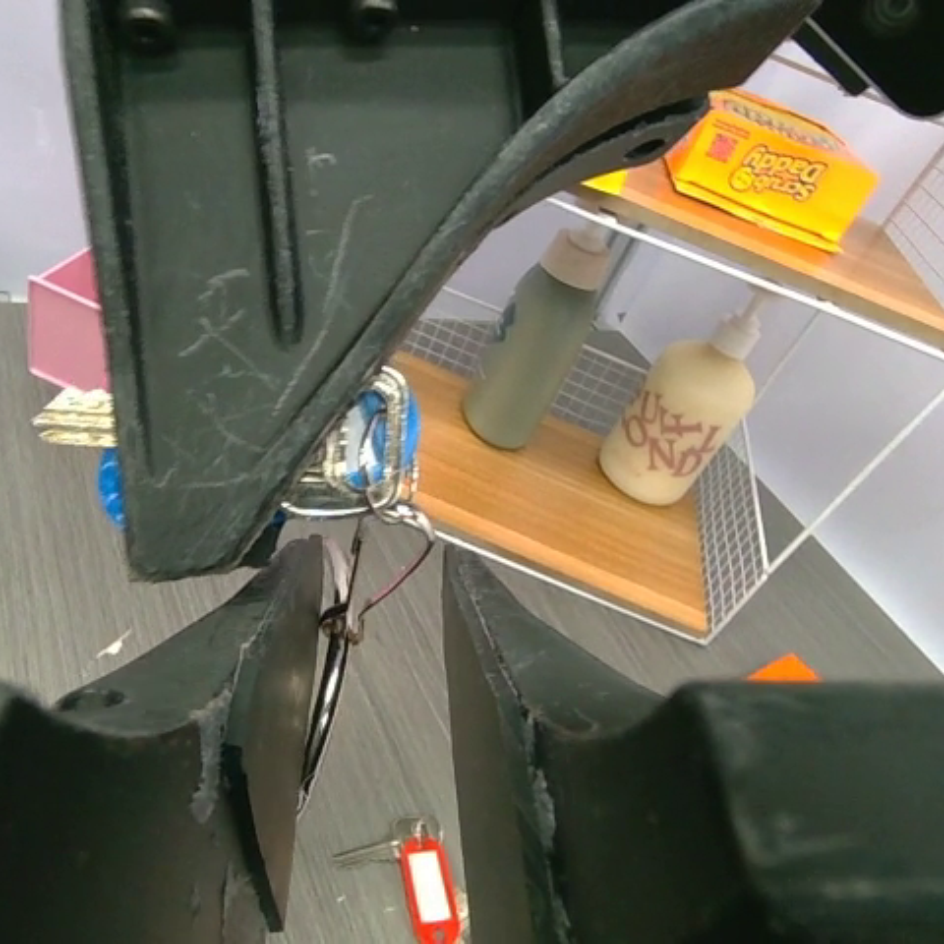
Operator: If the pink box @ (63,305) were pushed sideways toward the image's middle, would it go left or right?
Robot: Right.
Operator: If I poke the pink box @ (63,305) on its right side, will it slide toward the centre of the photo?
Robot: No.
